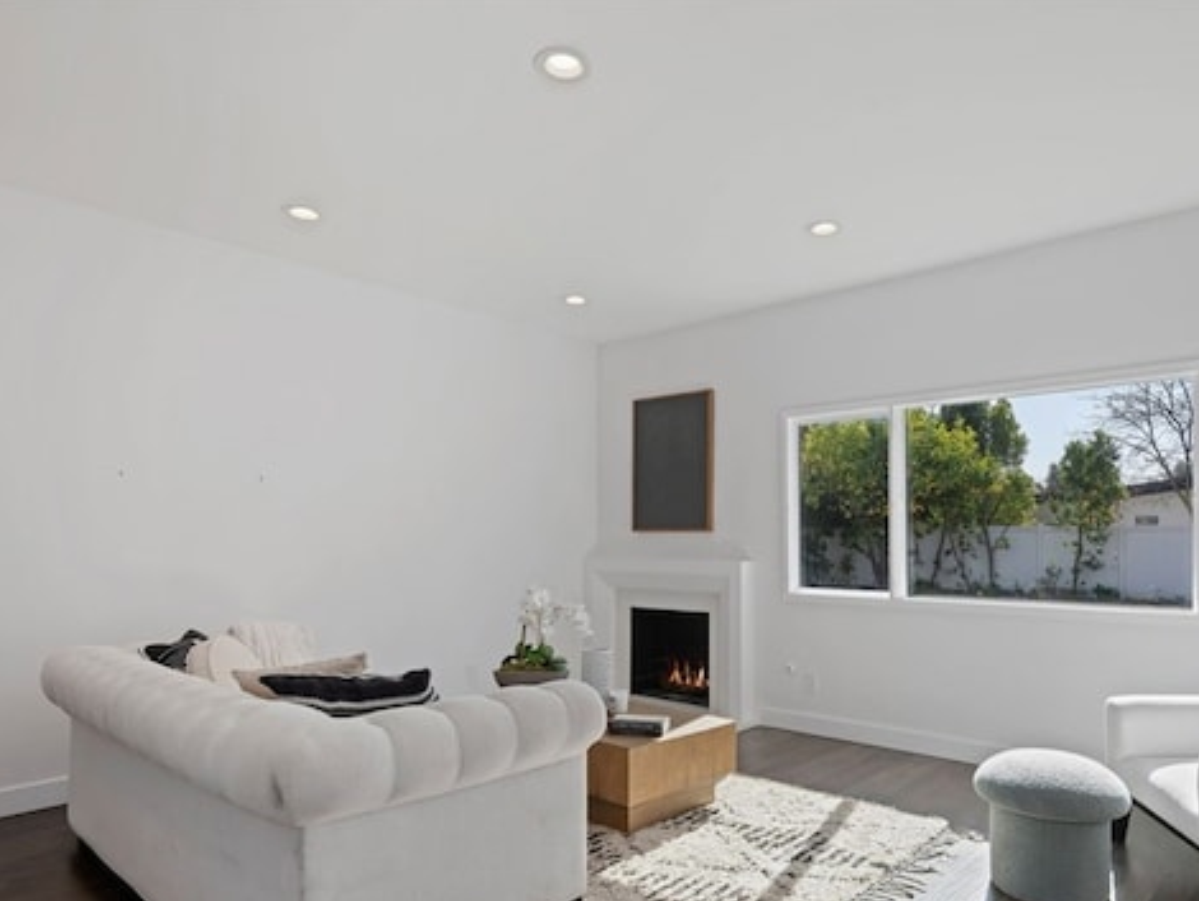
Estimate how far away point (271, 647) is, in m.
3.53
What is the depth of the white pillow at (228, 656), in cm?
267.0
